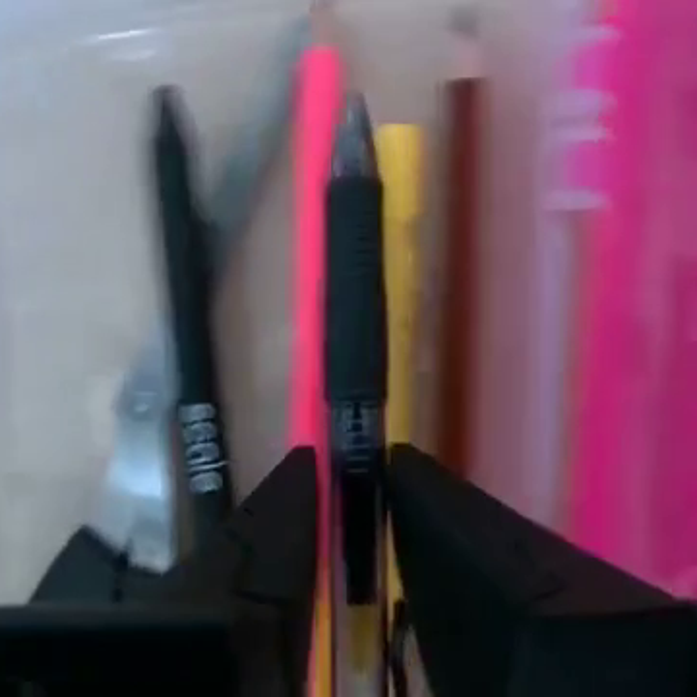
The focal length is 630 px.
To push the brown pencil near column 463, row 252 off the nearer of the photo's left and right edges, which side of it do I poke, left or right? Left.
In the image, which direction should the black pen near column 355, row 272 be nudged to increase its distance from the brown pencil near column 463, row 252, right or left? Left.
